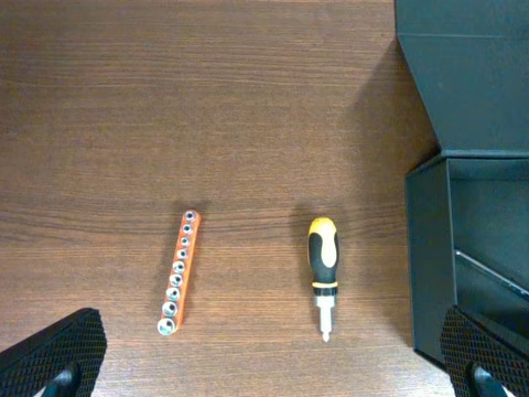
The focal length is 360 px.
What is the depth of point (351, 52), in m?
0.408
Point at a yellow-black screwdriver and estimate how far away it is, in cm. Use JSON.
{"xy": [322, 231], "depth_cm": 34.5}
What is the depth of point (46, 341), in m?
0.073
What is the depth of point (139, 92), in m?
0.394
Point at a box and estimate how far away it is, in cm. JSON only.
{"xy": [518, 193], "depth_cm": 38.5}
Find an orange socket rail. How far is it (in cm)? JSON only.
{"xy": [182, 264], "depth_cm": 34.9}
